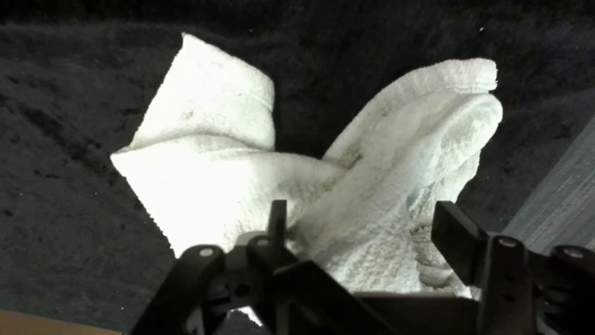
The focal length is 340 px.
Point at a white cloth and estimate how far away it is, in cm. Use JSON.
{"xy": [209, 186], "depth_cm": 17.5}
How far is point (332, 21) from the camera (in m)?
0.176
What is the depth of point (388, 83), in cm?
19.2
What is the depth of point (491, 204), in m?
0.234
